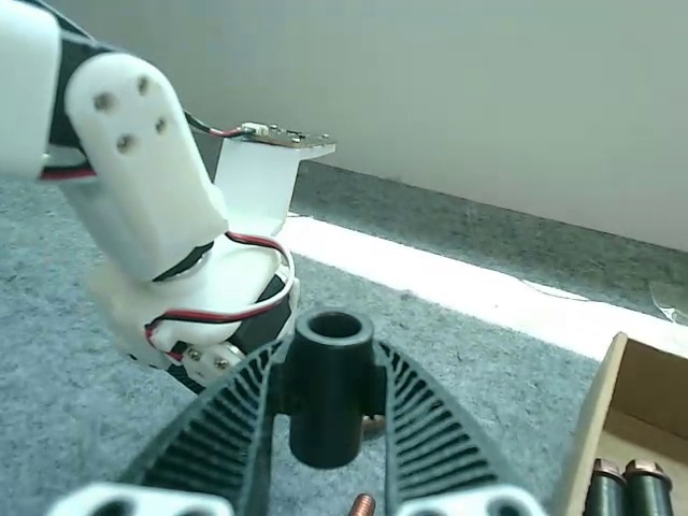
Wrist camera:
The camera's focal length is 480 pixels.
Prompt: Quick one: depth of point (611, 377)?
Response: Its depth is about 22.2 cm.

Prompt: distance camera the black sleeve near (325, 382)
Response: Its depth is about 11.6 cm.

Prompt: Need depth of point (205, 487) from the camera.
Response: I'd estimate 7.8 cm.

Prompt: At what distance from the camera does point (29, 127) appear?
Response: Close to 11.1 cm.

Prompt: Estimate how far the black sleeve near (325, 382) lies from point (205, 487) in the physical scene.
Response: My estimate is 4.2 cm.

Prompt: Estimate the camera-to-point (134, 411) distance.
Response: Approximately 25.6 cm.

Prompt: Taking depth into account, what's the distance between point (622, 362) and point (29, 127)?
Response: 27.3 cm

